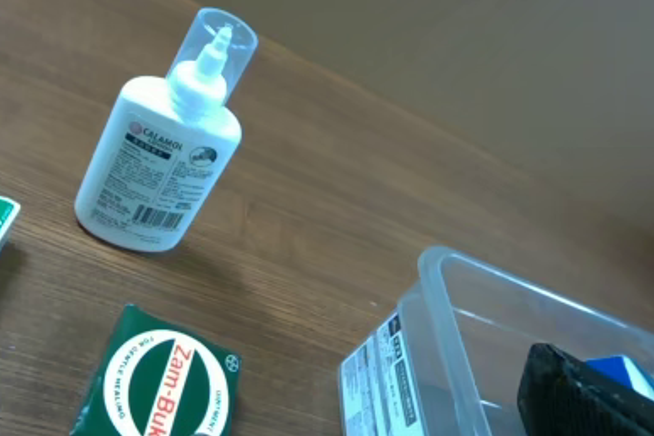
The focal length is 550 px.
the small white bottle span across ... 6.0 centimetres
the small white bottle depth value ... 25.9 centimetres
